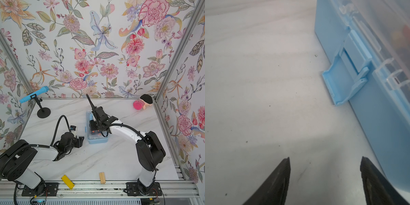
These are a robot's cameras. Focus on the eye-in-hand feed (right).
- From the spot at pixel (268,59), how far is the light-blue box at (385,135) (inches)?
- 6.5 in
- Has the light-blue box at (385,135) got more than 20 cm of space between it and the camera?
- no
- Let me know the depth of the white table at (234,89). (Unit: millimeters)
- 147 mm
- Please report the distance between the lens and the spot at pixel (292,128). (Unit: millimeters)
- 131 mm
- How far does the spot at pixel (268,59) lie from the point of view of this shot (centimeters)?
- 16.7 cm
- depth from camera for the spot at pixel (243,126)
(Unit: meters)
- 0.130 m
